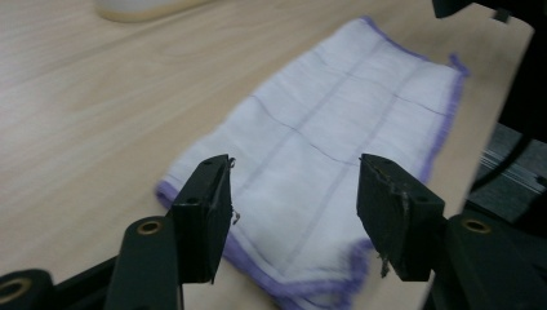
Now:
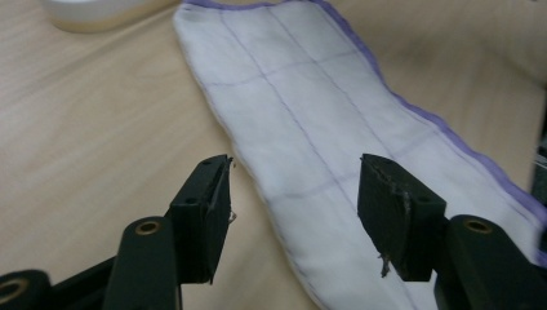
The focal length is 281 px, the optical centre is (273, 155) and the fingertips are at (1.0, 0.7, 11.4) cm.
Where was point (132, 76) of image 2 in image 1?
[158, 54]
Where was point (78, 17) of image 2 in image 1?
[119, 8]
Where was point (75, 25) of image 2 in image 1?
[116, 14]
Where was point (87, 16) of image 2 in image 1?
[127, 7]
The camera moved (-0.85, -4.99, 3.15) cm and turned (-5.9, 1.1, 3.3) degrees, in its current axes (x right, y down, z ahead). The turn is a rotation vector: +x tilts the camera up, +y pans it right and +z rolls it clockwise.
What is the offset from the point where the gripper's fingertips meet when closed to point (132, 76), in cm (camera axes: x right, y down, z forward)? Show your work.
In image 1: (158, 54)
Lens distortion: small
Corrected for the turn = (158, 54) rotated by (5.9, -1.1, -3.3) degrees = (140, 26)
Shift in y = 26 − 76 = -50 px
Pixels from centre = 26 − 155 = -129 px
Depth = (focal length × move down − pixels from centre × move ahead) / shift = (281 × (-4.99) − (-129) × 3.15) / (-50) = (-1402.19 − (-406.35)) / (-50) = -995.84 / (-50) = 19.9 cm
Right of the camera = (x − centre x) × depth / focal length = (132 − 273) × 19.9 / 281 = -10.0 cm
Down from the camera = (y − centre y) × depth / focal length = (76 − 155) × 19.9 / 281 = -5.6 cm
From the fingertips = (right, down, depth) − fingertips = (-10.0, -5.6, 19.9) − (1.0, 0.7, 11.4) = (-11.0, -6.3, 8.5) cm
Would closing now pinch that exact spot? no
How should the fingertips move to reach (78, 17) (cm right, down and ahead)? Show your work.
In image 1: (119, 8)
Lens distortion: small
Corrected for the turn = (119, 8) rotated by (5.9, -1.1, -3.3) degrees = (92, -23)
Shift in y = -23 − 17 = -40 px
Pixels from centre = -23 − 155 = -178 px
Depth = (focal length × move down − pixels from centre × move ahead) / shift = (281 × (-4.99) − (-178) × 3.15) / (-40) = (-1402.19 − (-560.7)) / (-40) = -841.49 / (-40) = 21.0 cm
Right of the camera ≈ -14.8 cm
Down from the camera ≈ -10.4 cm
From the fingertips = (right, down, depth) − fingertips = (-14.8, -10.4, 21.0) − (1.0, 0.7, 11.4) = (-15.8, -11.1, 9.6) cm
Would closing now pinch that exact spot? no
